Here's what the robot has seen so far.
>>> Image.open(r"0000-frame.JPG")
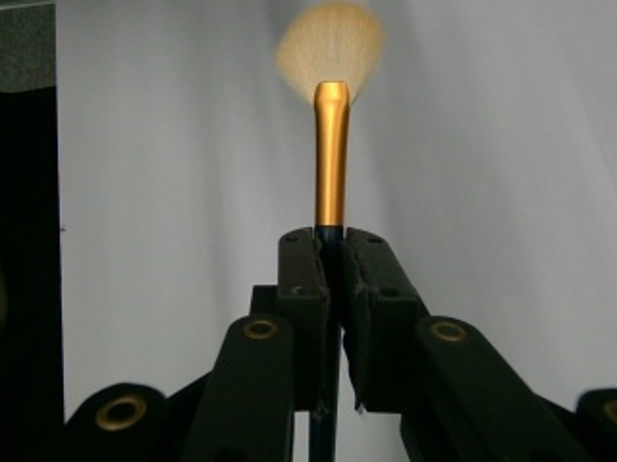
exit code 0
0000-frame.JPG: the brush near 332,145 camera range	8.5 cm
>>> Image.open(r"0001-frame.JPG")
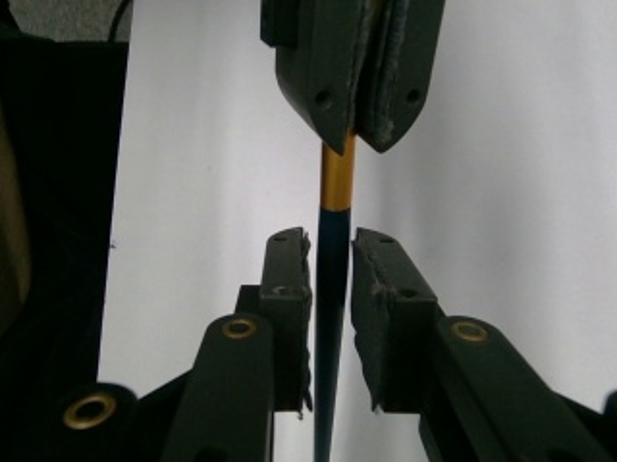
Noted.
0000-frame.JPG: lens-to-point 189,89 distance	23.4 cm
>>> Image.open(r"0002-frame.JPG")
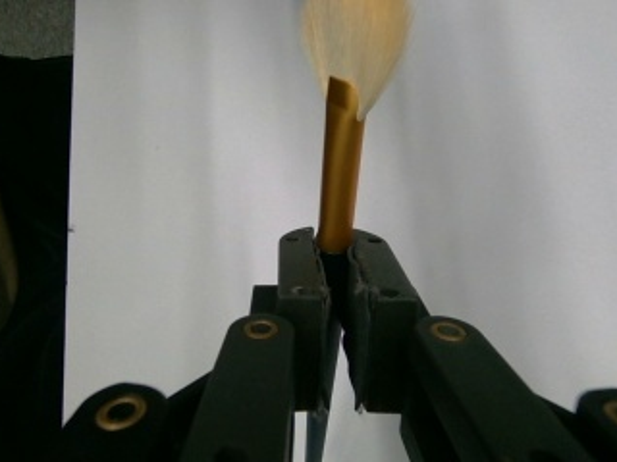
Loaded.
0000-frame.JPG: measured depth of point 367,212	21.5 cm
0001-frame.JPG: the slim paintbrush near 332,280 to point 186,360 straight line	11.9 cm
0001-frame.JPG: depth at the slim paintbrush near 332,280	9.1 cm
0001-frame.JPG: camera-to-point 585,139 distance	22.5 cm
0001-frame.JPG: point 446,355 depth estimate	6.2 cm
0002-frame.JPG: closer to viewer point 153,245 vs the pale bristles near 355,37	the pale bristles near 355,37
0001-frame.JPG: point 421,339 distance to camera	7.1 cm
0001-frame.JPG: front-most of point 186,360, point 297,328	point 297,328
